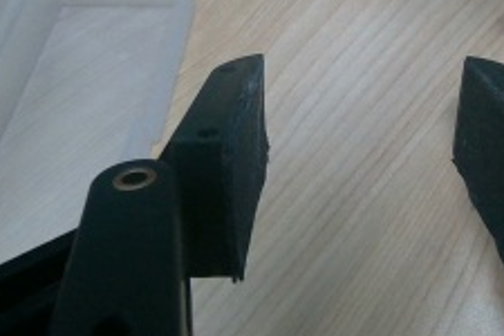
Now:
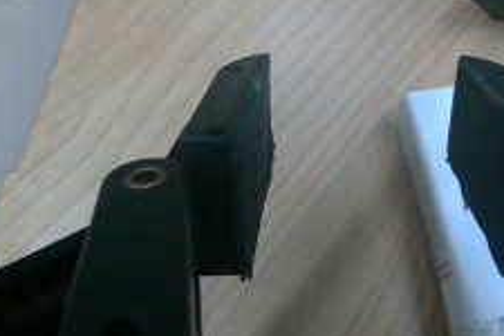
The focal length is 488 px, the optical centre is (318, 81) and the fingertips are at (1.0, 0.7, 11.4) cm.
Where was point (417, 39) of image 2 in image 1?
[477, 39]
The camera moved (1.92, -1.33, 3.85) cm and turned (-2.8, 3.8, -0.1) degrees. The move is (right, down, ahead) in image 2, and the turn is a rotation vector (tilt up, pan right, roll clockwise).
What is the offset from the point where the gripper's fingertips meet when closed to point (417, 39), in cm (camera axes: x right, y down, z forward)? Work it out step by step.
In image 1: (477, 39)
Lens distortion: small
Corrected for the turn = (477, 39) rotated by (2.8, -3.8, 0.1) degrees = (443, 16)
Shift in x = 443 - 417 = 26 px
Pixels from centre = 443 - 318 = 125 px
Depth = (focal length × move right - pixels from centre × move ahead) / shift = (488 × 1.92 - 125 × 3.85) / 26 = (936.96 - 481.25) / 26 = 455.71 / 26 = 17.5 cm
Right of the camera = (x - centre x) × depth / focal length = (417 - 318) × 17.5 / 488 = 3.6 cm
Down from the camera = (y - centre y) × depth / focal length = (39 - 81) × 17.5 / 488 = -1.5 cm
Offset = (right, down, depth) - fingertips = (3.6, -1.5, 17.5) - (1.0, 0.7, 11.4) = (2.6, -2.2, 6.1) cm
Between the fingers? no
